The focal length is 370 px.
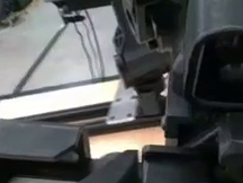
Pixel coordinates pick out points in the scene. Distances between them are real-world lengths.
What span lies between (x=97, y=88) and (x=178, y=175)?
657 mm

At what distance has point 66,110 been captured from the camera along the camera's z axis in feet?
2.364

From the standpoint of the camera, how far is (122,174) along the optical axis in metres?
0.087

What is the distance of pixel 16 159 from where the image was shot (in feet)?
0.417

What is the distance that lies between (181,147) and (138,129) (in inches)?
19.48

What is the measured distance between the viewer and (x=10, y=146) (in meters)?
0.118

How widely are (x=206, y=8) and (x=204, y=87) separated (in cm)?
3.1

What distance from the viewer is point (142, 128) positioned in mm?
613

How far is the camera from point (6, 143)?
0.119 meters

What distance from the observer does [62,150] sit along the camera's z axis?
11.6cm

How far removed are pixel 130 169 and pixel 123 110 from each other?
0.554m

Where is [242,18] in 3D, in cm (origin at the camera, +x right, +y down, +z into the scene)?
(3.1, -1.8, 8.9)

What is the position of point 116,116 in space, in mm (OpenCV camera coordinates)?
(-6, 44, 635)

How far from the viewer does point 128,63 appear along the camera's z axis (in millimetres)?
577

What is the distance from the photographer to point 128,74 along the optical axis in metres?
0.593

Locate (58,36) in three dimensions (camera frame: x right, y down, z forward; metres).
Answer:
(-0.596, -0.534, 3.698)

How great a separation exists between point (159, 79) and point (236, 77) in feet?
1.617
